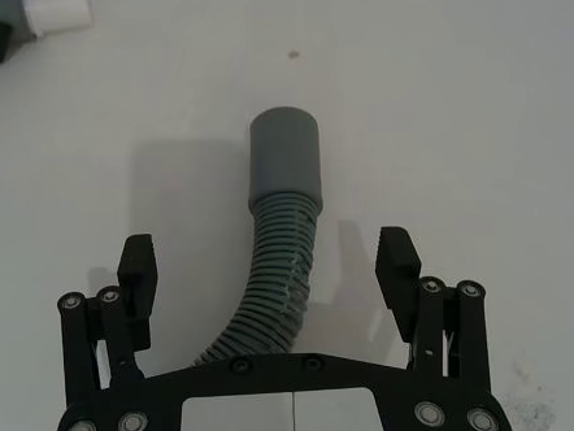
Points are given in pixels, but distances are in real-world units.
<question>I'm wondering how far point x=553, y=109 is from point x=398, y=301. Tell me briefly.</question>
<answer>approx 12.9 cm</answer>
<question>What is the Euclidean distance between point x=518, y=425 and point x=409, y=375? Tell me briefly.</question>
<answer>Straight line: 7.8 cm.</answer>
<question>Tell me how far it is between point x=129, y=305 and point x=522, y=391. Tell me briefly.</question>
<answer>roughly 13.2 cm</answer>
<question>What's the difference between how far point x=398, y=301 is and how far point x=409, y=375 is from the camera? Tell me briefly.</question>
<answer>4.2 cm behind.</answer>
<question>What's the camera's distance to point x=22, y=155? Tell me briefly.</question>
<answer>About 19.6 cm from the camera.</answer>
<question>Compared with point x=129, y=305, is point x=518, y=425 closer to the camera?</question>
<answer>no</answer>
